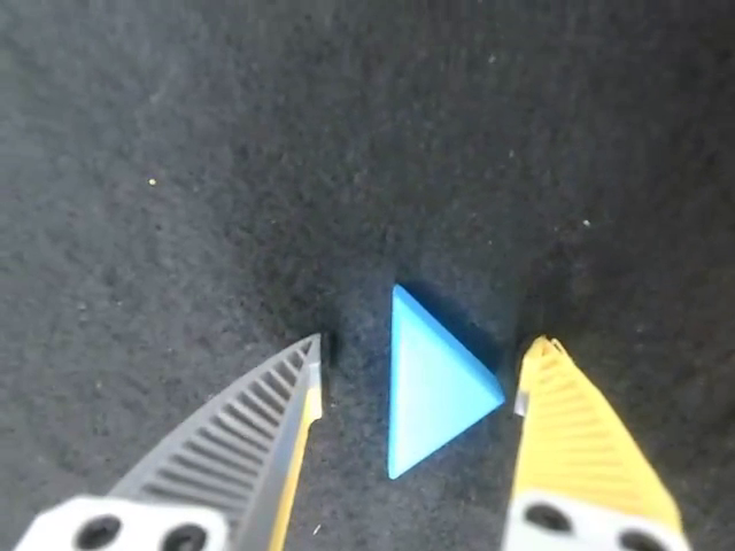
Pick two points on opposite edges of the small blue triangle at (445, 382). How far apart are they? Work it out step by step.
True size ≈ 2.4 cm
Edge pixels: (390, 381), (501, 384)
Size in pixels = √((501 - 390)² + (384 - 381)²) = 111 px
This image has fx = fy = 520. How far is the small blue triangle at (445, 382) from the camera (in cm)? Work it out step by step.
Distance from the camera = focal length · true size / size in pixels = 520 · 2.4 / 111 = 11.2 cm
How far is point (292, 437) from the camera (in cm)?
9.6
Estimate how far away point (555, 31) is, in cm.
8.4
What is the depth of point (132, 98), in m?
0.09
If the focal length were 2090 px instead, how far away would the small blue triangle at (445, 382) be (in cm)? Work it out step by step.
Distance from the camera = focal length · true size / size in pixels = 2090 · 2.4 / 111 = 45.2 cm
